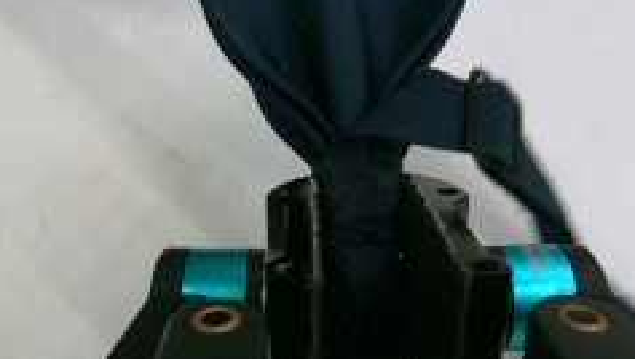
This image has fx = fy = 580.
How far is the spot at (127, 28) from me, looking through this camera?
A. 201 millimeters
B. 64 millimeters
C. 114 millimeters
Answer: A.
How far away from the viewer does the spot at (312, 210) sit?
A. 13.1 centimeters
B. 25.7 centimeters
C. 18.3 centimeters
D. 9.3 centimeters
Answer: D.
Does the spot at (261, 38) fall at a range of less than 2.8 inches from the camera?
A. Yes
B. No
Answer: B.
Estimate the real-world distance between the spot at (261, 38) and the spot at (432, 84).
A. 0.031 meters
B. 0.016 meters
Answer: A.
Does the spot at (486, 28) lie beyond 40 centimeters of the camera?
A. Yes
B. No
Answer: B.
